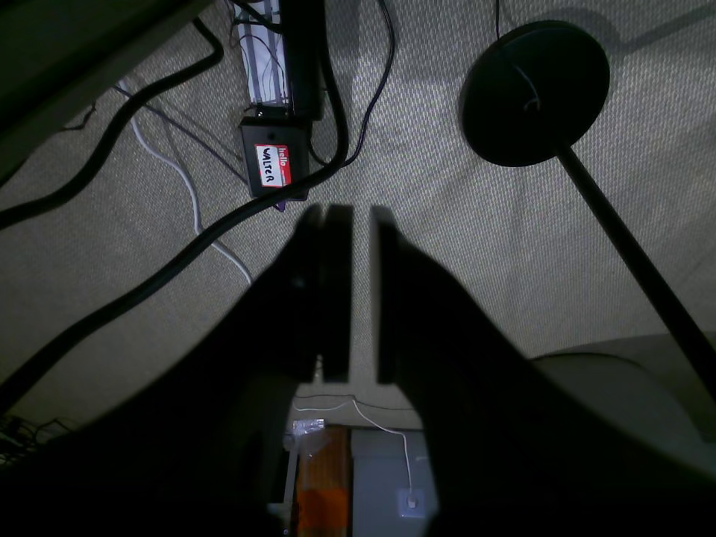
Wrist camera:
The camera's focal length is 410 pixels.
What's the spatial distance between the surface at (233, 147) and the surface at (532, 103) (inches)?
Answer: about 17.5 inches
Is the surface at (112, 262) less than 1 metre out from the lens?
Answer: yes
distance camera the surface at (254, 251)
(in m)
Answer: about 0.775 metres
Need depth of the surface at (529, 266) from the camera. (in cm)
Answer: about 79.5 centimetres
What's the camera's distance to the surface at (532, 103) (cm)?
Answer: about 56.5 centimetres
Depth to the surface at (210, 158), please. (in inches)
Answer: about 25.6 inches
